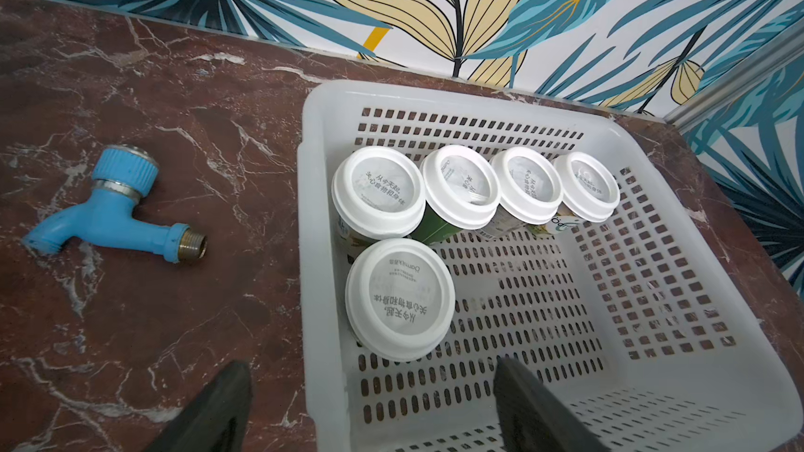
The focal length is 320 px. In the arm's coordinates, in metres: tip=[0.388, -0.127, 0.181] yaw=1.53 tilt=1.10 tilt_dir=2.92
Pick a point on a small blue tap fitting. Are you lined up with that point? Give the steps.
Small blue tap fitting: pixel (112, 210)
Where the gripper would land, going straight down: (328, 389)
Gap right in the picture: about -0.147 m
Gap up in the picture: about 0.107 m
Picture right, in the arm's axes = (cos(yaw), sin(yaw)) = (cos(1.53), sin(1.53)) = (0.041, 0.999)
Picture up, in the arm's axes = (-sin(yaw), cos(yaw)) = (-0.999, 0.041)
Move = gap right * picture right + gap up * picture up = -0.147 * (0.041, 0.999) + 0.107 * (-0.999, 0.041) = (-0.113, -0.142) m
New position = tip + move = (0.388, -0.127) + (-0.113, -0.142) = (0.275, -0.269) m
Length of the move = sqrt((-0.113)^2 + (-0.142)^2) = 0.181 m
Lined up (within 0.02 m)? 0.181 >= 0.02, so no
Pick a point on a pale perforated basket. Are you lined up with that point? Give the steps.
Pale perforated basket: pixel (312, 253)
Where the gripper would land, going straight down: (328, 389)
Gap right in the picture: about -0.013 m
Gap up in the picture: about 0.060 m
Picture right, in the arm's axes = (cos(yaw), sin(yaw)) = (cos(1.53), sin(1.53)) = (0.041, 0.999)
Picture up, in the arm's axes = (-sin(yaw), cos(yaw)) = (-0.999, 0.041)
Move = gap right * picture right + gap up * picture up = -0.013 * (0.041, 0.999) + 0.060 * (-0.999, 0.041) = (-0.060, -0.011) m
New position = tip + move = (0.388, -0.127) + (-0.060, -0.011) = (0.328, -0.138) m
Length of the move = sqrt((-0.060)^2 + (-0.011)^2) = 0.061 m
Lined up (within 0.02 m)? 0.061 >= 0.02, so no
